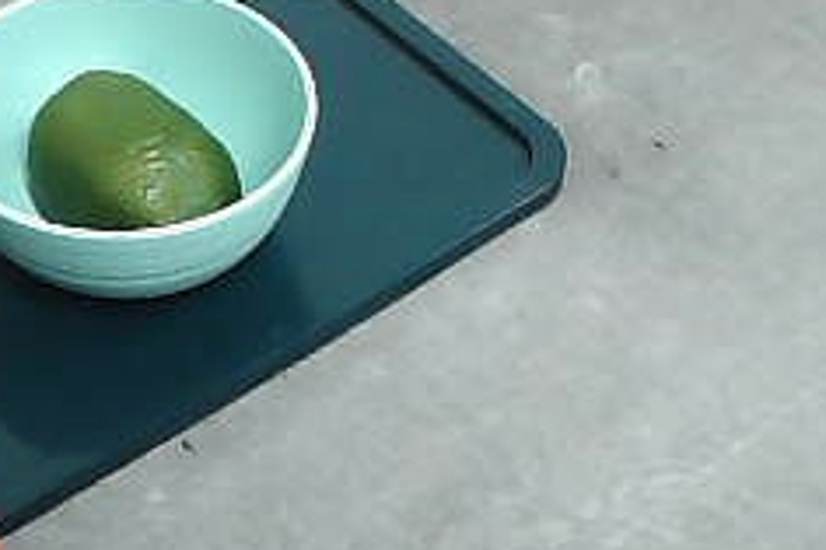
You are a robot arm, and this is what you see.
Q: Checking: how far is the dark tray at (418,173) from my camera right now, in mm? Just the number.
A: 555
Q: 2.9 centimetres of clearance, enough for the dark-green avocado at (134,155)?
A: Nope.
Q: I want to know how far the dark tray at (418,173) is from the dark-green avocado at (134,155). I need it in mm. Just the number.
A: 112
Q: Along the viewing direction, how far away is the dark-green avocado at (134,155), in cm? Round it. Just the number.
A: 49
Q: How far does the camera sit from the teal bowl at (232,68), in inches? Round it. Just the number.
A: 20
